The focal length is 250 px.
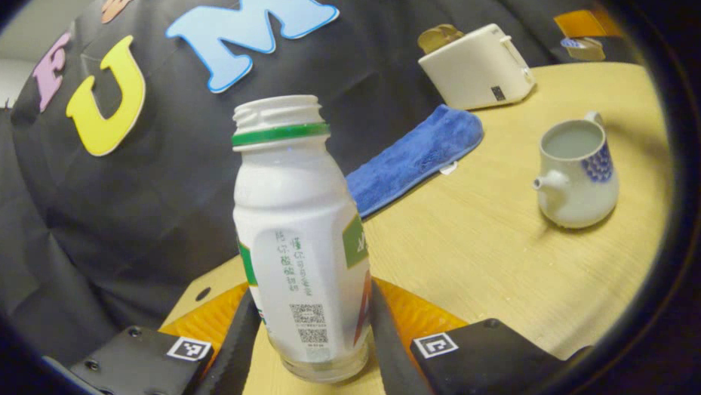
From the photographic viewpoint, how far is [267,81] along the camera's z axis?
0.45 m

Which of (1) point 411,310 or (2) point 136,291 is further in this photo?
(2) point 136,291

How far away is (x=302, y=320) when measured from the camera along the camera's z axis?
0.295 ft

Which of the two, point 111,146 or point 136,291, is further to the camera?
point 136,291

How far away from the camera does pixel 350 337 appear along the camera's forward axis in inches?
3.96

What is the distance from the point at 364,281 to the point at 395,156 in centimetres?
38.9

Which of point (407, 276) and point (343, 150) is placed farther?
point (343, 150)

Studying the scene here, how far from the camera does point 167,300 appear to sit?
1.908 feet

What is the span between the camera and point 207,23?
1.181 feet

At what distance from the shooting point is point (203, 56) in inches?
15.40

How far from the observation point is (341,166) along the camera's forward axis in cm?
53.7

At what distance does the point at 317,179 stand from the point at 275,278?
0.05 metres

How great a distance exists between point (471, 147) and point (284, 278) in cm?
37.3

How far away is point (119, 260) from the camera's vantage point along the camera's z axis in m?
0.50

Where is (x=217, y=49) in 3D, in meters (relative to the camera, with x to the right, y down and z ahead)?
(-0.292, -0.388, 0.393)

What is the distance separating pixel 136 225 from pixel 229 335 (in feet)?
2.27

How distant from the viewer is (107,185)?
428mm

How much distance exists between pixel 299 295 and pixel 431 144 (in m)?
0.38

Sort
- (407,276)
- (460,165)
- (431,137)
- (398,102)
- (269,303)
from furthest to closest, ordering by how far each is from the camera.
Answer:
(398,102) > (431,137) > (460,165) > (407,276) > (269,303)

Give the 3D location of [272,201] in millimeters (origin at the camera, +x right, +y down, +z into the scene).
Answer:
(-26, 2, 79)

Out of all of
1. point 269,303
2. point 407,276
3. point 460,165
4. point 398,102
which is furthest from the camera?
point 398,102

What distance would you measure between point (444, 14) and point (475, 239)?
2.231 feet

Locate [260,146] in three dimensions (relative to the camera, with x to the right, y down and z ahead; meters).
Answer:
(-0.031, -0.020, 0.078)
